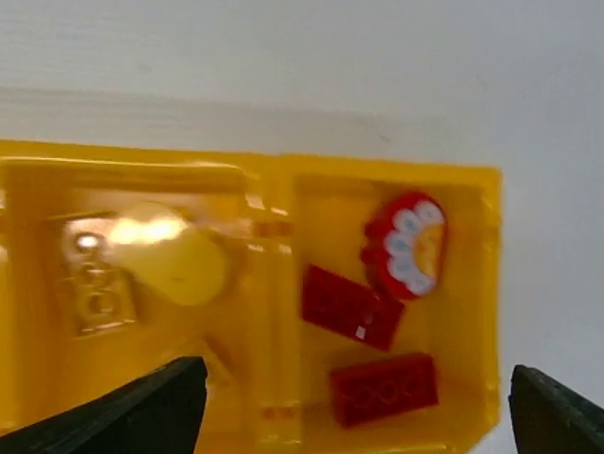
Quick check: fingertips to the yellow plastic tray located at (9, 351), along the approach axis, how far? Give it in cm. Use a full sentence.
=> Ignoring sideways offset, the yellow plastic tray is ahead of the fingertips along the tool axis by 5.2 cm.
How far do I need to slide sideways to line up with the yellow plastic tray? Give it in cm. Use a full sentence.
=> The left/right gap between the gripper fingers and the yellow plastic tray measures 14.8 cm left.
